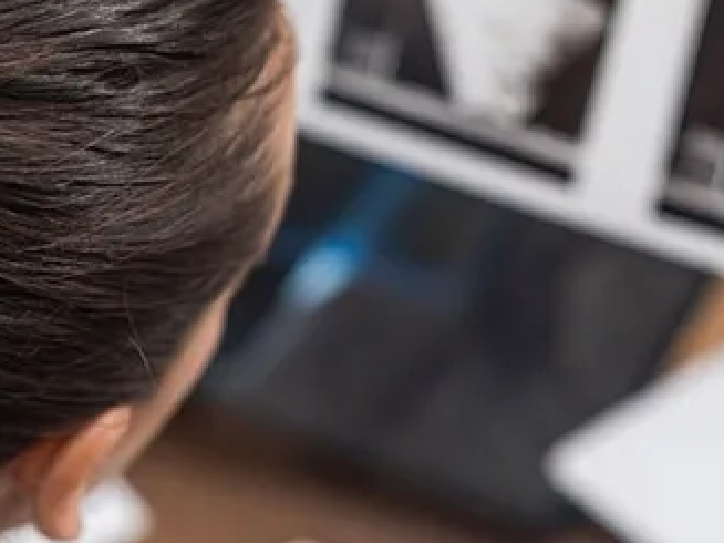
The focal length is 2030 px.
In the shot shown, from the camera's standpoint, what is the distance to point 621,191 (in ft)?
2.84

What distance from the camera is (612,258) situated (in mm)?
982

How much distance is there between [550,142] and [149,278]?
1.07ft

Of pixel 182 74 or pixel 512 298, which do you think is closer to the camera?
pixel 182 74

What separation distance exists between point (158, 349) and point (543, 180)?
1.00ft

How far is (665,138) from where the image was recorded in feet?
2.80

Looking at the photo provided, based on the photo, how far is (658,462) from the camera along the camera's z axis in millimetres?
901

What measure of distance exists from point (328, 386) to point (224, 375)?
0.16 ft

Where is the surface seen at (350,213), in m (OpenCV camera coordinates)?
(-0.01, -0.03, 1.01)

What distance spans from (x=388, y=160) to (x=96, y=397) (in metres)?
0.36

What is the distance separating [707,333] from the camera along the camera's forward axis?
98cm

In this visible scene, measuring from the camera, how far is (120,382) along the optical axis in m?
0.60

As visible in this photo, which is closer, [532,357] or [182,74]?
[182,74]

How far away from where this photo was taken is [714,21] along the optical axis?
83cm

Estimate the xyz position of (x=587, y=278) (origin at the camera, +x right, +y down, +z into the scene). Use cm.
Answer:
(11, 0, 98)

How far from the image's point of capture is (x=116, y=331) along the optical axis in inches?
23.0

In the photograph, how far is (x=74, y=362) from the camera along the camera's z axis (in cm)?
58

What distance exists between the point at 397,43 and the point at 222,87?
0.31 m

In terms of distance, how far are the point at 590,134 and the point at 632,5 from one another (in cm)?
6

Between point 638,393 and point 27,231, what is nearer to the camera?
point 27,231

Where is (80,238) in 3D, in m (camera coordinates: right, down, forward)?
(-0.08, -0.01, 0.55)
